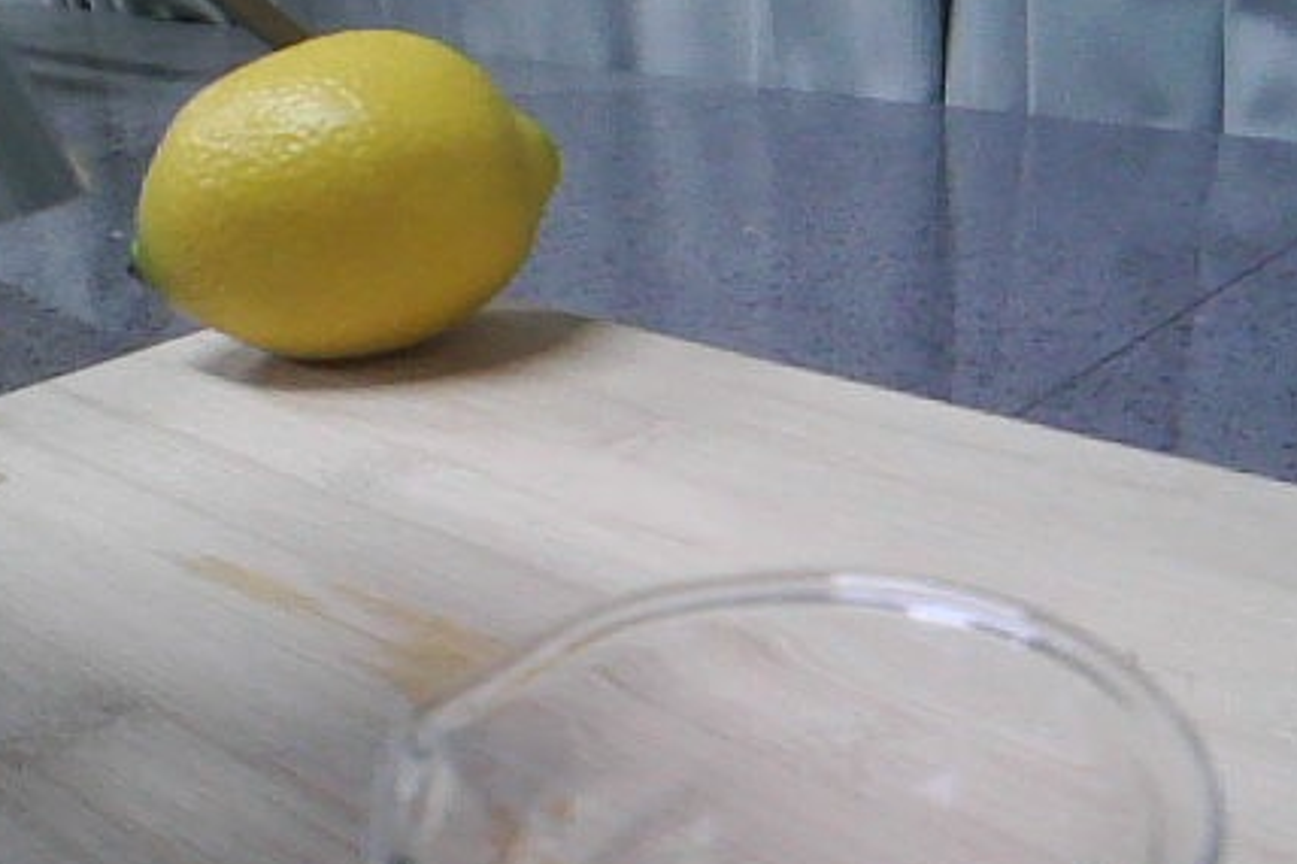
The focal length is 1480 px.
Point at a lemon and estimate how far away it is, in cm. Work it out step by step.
Location: (353, 186)
Edges: (284, 353), (405, 35)
Size in pixels = √((405 - 284)² + (353 - 35)²) = 340 px
True size ≈ 7.1 cm
Depth = focal length × true size / size in pixels = 1480 × 7.1 / 340 = 30.9 cm
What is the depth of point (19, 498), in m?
0.268
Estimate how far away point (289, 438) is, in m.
0.288
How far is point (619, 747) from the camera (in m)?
0.193
